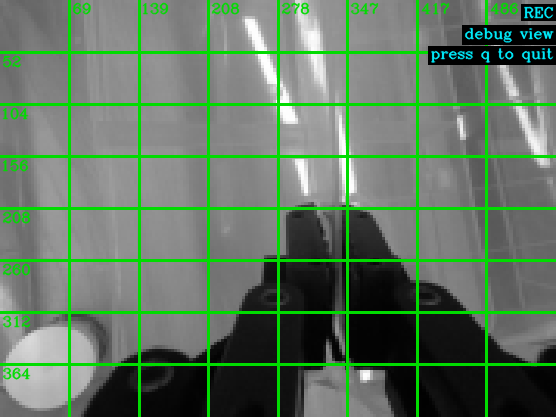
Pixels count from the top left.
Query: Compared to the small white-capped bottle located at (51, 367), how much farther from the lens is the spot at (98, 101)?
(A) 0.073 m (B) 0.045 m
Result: (A) 0.073 m
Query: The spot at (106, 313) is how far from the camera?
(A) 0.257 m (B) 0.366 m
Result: (A) 0.257 m
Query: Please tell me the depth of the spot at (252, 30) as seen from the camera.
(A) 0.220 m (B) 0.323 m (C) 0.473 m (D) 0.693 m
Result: (B) 0.323 m
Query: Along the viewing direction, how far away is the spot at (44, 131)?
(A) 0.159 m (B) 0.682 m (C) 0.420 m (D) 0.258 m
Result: (D) 0.258 m
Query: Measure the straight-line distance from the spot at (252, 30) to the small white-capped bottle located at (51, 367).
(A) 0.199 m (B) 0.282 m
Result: (B) 0.282 m
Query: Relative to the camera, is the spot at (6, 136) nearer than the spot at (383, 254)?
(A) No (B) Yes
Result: (A) No
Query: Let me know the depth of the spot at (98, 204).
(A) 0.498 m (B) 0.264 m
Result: (B) 0.264 m
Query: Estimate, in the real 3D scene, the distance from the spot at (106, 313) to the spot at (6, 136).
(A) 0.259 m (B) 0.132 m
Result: (B) 0.132 m
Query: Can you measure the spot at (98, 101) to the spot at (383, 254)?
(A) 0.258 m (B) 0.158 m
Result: (A) 0.258 m
